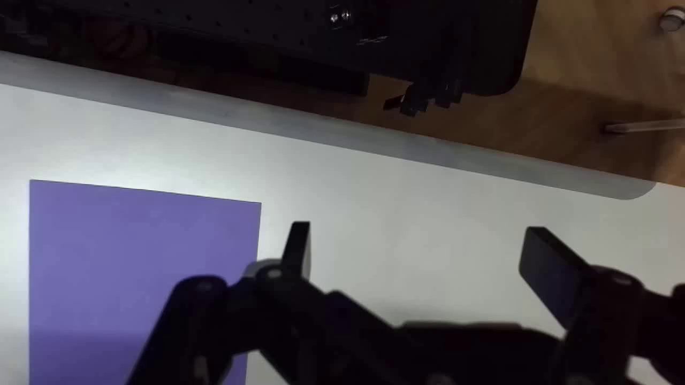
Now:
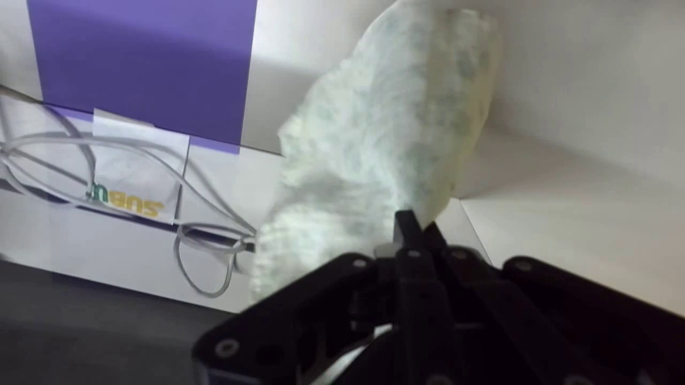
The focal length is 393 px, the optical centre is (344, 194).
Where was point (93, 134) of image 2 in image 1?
out of view
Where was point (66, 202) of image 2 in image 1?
out of view
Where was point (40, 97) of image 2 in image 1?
out of view
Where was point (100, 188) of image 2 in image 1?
out of view
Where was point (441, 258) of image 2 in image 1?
on the gripper
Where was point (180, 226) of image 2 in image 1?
out of view
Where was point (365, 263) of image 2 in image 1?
on the gripper
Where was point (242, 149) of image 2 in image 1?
out of view
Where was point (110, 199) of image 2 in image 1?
out of view
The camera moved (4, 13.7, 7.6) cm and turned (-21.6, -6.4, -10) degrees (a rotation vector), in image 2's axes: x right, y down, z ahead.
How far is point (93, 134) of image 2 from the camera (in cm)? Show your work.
In image 1: out of view, so can't triangulate
Depth ≈ 54.7 cm
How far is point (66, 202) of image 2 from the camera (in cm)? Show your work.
In image 1: out of view, so can't triangulate
Depth ≈ 60.4 cm
